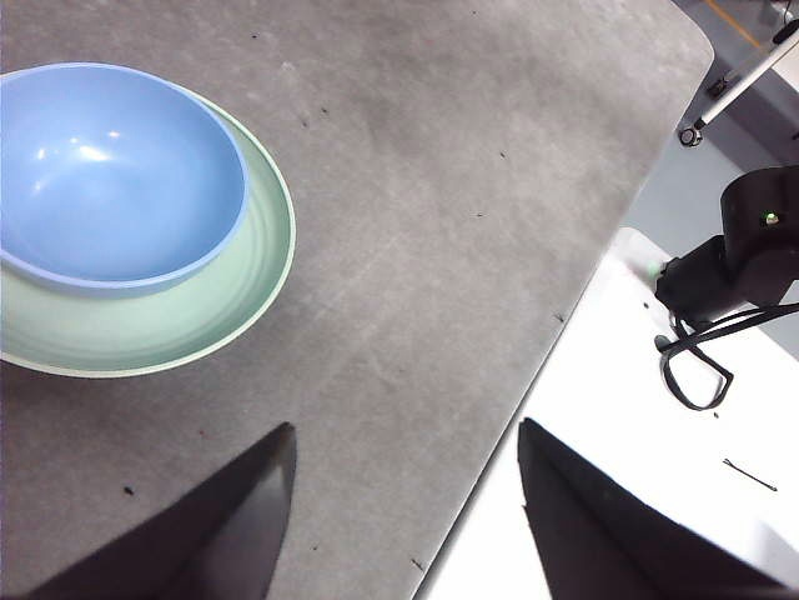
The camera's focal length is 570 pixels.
1. what move, relative to the hand itself, reaches the blue bowl located at 126,174
left by 15.4 centimeters; up by 2.7 centimeters; forward by 20.9 centimeters
2. Align with the green plate located at 63,334: left or right?
left
3. Estimate the camera's range to the green plate located at 63,334.
roughly 26.0 centimeters
